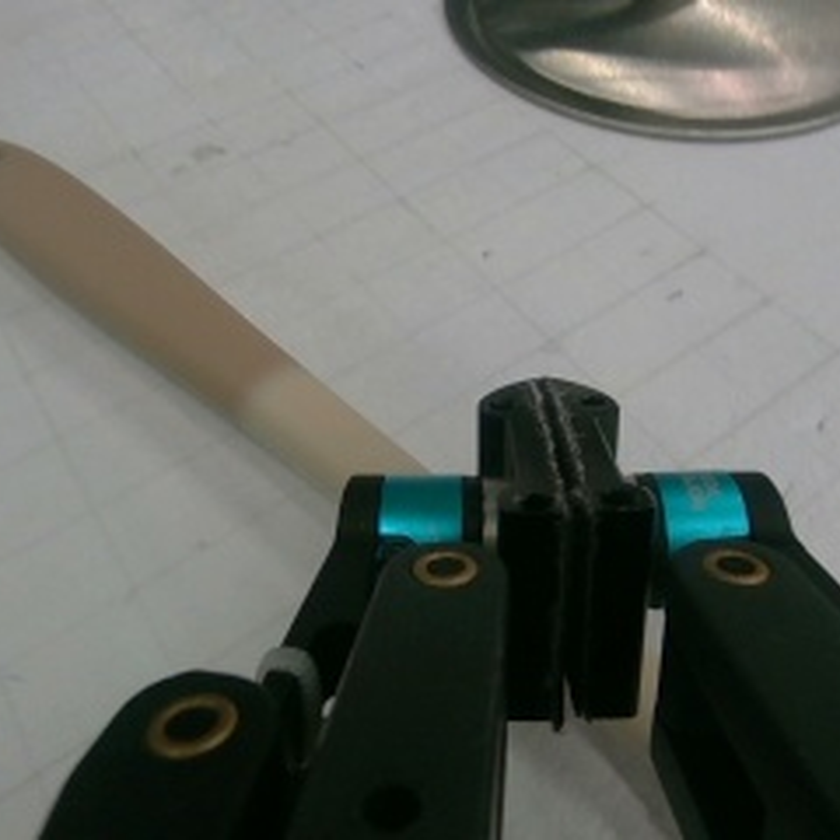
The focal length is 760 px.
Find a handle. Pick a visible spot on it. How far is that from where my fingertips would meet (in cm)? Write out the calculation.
Where the fingertips would meet: pixel (521, 463), depth ≈ 11.2 cm
Handle: pixel (57, 225), depth ≈ 17.1 cm
Ahead = object depth − fingertip depth = 17.1 − 11.2 = 5.9 cm
Right of the fingertips ≈ -10.0 cm
Down from the fingertips ≈ -5.0 cm
Total distance = √(ahead² + right² + down²) = √(5.9² + (-10.0)² + (-5.0)²) = 12.6 cm
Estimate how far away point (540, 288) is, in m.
0.172
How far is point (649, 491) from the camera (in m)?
0.082
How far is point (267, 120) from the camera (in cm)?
21.0
